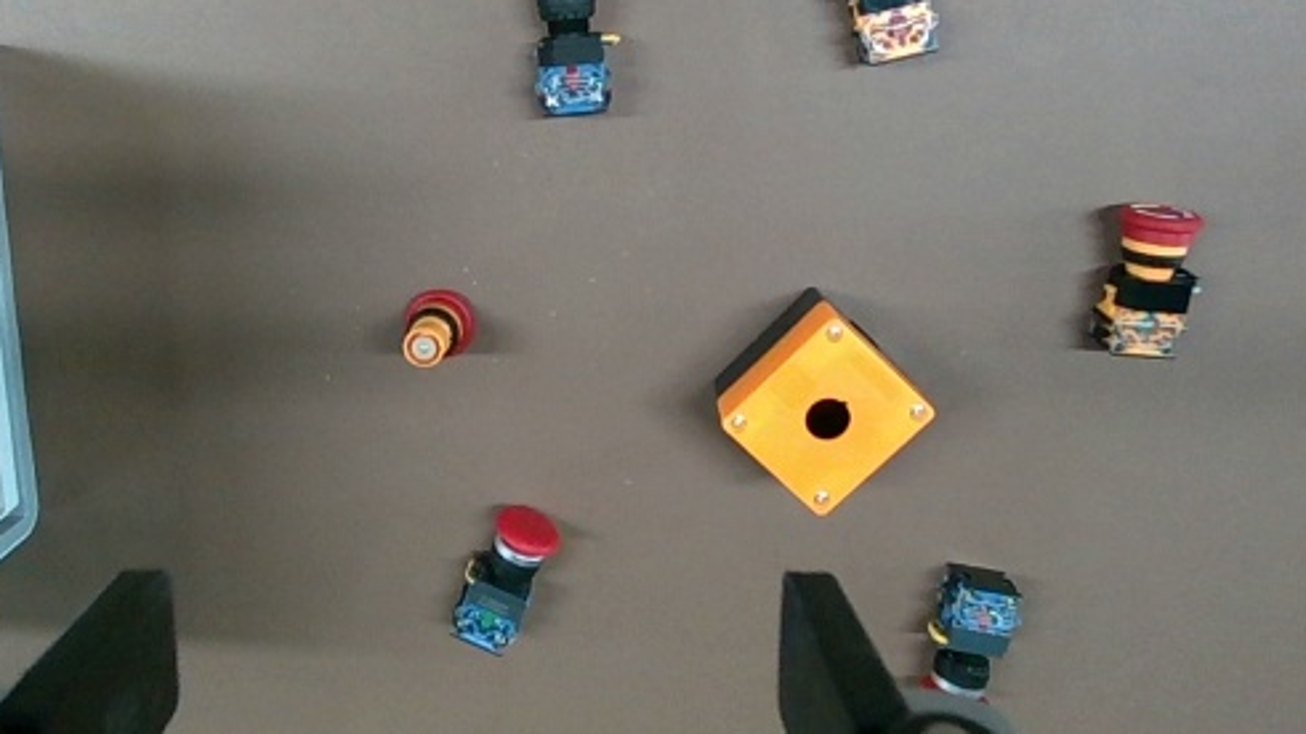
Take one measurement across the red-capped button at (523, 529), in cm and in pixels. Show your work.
Physical size ≈ 3.7 cm
Endpoints: (498, 517), (557, 547)
Size in the image = √((557 - 498)² + (547 - 517)²) = 66 px
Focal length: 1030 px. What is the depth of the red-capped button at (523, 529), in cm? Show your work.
Depth = focal length · physical size / size in the image = 1030 · 3.7 / 66 = 57.7 cm
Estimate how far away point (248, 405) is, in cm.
58.6
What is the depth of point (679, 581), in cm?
59.1
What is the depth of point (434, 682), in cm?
61.7
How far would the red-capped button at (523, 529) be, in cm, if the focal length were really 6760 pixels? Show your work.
Depth = focal length · physical size / size in the image = 6760 · 3.7 / 66 = 379.0 cm
